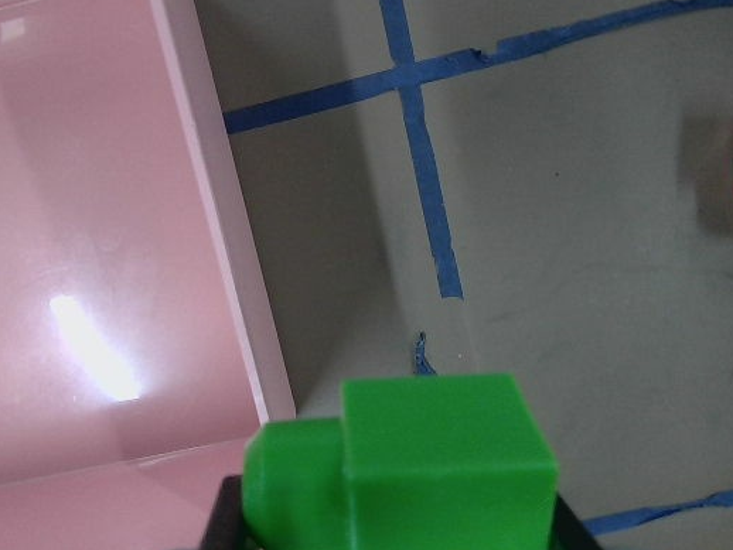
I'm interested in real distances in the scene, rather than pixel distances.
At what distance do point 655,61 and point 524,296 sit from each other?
0.120 metres

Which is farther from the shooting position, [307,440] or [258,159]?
[258,159]

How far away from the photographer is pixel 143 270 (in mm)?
309

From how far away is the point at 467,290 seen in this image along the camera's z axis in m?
0.317

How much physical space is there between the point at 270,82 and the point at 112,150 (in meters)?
0.079

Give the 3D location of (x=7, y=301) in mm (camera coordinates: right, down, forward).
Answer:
(-173, 13, 310)

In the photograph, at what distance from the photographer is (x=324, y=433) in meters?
0.128

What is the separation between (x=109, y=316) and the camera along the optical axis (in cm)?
31.3

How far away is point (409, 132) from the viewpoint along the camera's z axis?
11.88 inches

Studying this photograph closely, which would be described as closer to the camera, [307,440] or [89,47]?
[307,440]

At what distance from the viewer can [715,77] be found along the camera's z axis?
30.0 cm

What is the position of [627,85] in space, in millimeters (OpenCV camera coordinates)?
(117, -85, 300)

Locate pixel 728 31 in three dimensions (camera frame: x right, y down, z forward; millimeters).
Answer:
(160, -108, 296)

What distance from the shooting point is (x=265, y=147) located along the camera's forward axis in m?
0.302

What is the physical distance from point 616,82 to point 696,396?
15.8cm

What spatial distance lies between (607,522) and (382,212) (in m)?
0.198

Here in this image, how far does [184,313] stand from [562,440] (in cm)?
19.7

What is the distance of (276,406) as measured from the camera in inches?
9.87

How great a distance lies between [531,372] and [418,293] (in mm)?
69

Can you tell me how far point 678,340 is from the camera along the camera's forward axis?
325mm

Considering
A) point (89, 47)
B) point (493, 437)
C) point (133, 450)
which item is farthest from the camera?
point (133, 450)

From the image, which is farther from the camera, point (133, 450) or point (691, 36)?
point (133, 450)

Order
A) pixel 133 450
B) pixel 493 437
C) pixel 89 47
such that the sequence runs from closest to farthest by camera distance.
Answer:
pixel 493 437 < pixel 89 47 < pixel 133 450
